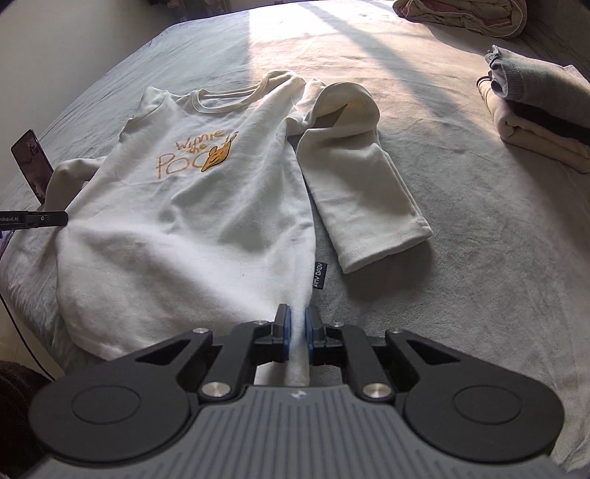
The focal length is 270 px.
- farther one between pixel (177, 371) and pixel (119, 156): Pixel (119, 156)
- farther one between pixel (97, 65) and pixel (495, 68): Pixel (97, 65)
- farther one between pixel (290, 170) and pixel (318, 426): Pixel (290, 170)
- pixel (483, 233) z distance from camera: 21.3 cm
